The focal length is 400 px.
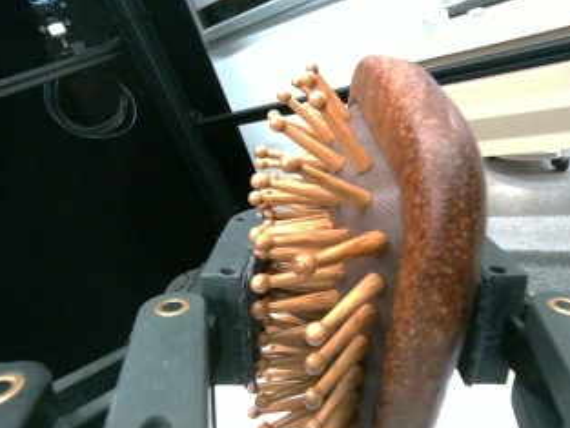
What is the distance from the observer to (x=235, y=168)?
1465 millimetres

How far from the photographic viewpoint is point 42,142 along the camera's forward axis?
1221 millimetres

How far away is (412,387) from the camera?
6.6 cm

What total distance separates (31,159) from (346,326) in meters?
1.36

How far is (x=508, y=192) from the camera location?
5.117 ft

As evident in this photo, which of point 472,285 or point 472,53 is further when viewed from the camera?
point 472,53

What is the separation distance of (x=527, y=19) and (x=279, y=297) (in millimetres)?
1201

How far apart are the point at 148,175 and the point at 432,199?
1.49m

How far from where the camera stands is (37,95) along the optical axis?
1207 millimetres

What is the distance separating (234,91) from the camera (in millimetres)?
1559

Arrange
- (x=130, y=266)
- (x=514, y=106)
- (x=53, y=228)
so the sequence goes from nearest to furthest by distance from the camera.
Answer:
(x=514, y=106) → (x=53, y=228) → (x=130, y=266)

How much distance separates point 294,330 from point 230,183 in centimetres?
146.2

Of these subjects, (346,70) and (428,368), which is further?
(346,70)

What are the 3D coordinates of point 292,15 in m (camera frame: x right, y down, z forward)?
(0.026, -0.640, 1.274)

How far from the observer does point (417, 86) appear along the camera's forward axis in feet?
0.24

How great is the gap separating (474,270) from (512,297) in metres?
0.02

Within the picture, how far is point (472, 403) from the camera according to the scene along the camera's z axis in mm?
308

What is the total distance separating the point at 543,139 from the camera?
44.94 inches

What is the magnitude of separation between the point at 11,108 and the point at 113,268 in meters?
0.57

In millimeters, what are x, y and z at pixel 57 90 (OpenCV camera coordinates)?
(-689, -377, 1248)

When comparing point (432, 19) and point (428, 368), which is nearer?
point (428, 368)

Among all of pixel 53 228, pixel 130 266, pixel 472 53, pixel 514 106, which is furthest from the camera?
pixel 130 266

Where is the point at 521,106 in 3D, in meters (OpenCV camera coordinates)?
(0.698, -0.317, 1.114)
